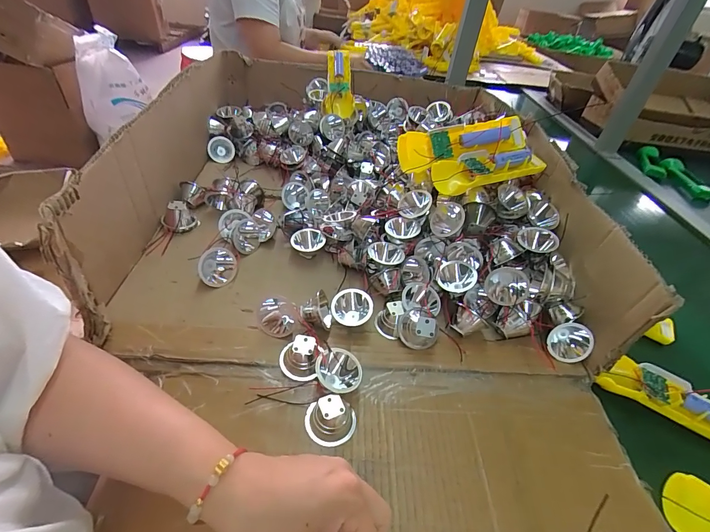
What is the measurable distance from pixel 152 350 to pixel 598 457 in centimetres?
40.6

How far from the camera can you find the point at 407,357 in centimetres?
36.5

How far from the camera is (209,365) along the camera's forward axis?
33.6cm

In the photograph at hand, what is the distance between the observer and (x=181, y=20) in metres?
1.739

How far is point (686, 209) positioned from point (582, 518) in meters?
0.659

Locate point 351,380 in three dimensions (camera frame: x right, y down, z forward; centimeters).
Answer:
(-0.3, 10.5, 32.6)

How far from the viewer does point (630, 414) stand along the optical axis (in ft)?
1.187

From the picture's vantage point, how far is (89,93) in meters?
1.091

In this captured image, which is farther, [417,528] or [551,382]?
[551,382]

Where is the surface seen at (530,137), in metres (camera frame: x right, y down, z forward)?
(0.237, -0.173, 0.481)

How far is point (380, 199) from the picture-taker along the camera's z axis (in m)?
0.469

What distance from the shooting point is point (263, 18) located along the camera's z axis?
676mm

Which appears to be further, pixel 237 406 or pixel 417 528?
pixel 237 406

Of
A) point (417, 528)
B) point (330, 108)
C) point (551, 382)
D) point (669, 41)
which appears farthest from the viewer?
point (669, 41)

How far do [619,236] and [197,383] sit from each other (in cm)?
42.0

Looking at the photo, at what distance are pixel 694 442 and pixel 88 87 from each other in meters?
1.520

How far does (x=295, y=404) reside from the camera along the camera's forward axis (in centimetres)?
32.3

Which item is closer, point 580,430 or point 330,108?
point 580,430

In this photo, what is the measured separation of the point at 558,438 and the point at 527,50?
1214mm

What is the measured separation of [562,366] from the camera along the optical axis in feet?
1.195

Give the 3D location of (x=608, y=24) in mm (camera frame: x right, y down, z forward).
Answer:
(1114, -1063, 1565)

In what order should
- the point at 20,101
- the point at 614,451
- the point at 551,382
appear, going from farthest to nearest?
the point at 20,101 > the point at 551,382 > the point at 614,451

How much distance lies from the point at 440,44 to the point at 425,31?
0.061 m
